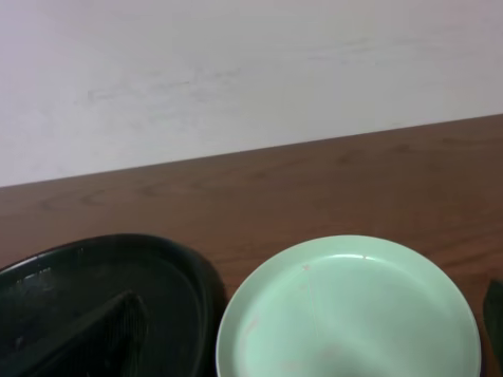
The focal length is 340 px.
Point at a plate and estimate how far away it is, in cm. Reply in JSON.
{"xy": [348, 310], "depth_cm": 28.6}
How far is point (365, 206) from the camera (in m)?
0.425
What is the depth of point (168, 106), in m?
0.601
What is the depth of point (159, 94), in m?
0.590
